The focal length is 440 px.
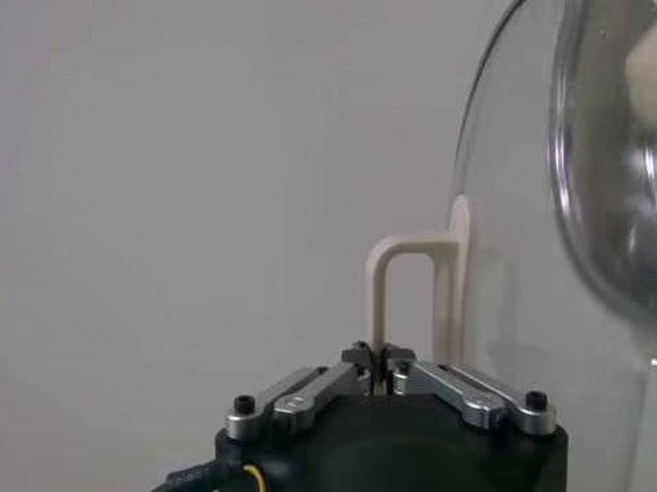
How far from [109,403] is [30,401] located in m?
0.116

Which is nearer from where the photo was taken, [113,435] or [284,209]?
[284,209]

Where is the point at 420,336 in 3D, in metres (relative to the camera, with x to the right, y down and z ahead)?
(0.116, 0.113, 0.548)

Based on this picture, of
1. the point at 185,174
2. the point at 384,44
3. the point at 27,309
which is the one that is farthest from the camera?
the point at 27,309

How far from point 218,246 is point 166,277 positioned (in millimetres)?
83

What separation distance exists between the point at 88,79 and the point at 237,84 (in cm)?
18.6

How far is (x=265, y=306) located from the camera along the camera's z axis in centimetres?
56.4

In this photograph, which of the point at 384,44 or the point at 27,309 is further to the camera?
the point at 27,309

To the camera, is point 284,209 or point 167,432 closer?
point 284,209

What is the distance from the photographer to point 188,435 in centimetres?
60.8

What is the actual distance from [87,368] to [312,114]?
1.492 feet

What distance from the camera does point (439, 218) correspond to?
0.524m

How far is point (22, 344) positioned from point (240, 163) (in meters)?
0.396

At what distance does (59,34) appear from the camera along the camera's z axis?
544mm

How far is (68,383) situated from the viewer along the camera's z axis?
2.029ft

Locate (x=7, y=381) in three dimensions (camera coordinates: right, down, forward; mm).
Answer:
(-446, 189, 627)

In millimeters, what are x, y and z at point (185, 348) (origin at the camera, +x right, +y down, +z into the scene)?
(-188, 135, 588)

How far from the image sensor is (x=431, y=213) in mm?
524

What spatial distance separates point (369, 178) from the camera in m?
0.526

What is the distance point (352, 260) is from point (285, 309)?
0.106 m

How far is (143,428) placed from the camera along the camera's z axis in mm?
615

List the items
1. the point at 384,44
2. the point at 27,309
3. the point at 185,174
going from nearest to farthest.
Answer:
the point at 384,44 → the point at 185,174 → the point at 27,309

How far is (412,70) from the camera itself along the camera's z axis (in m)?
0.502
